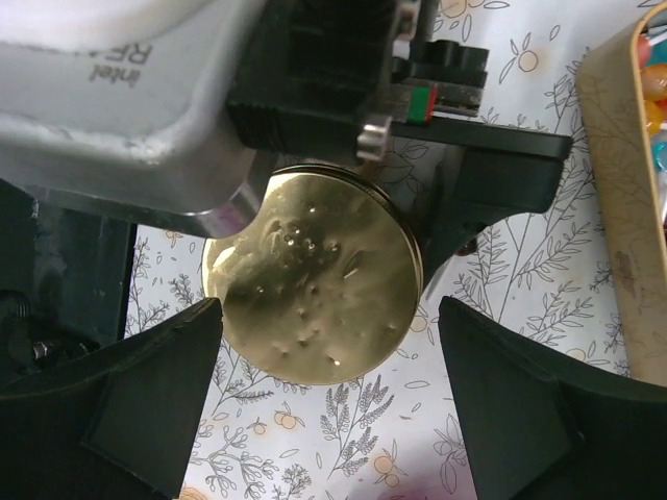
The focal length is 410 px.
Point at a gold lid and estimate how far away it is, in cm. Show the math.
Pixel: (316, 283)
Opposite edges: (241, 354), (391, 204)
Apparent span = √((391 − 241)² + (354 − 204)²) = 212 px
Actual span ≈ 8.2 cm
Distance = focal length × actual span ÷ apparent span = 410 × 8.2 ÷ 212 = 15.9 cm
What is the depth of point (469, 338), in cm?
11.6
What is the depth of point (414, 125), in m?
0.092
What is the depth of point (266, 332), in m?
0.157
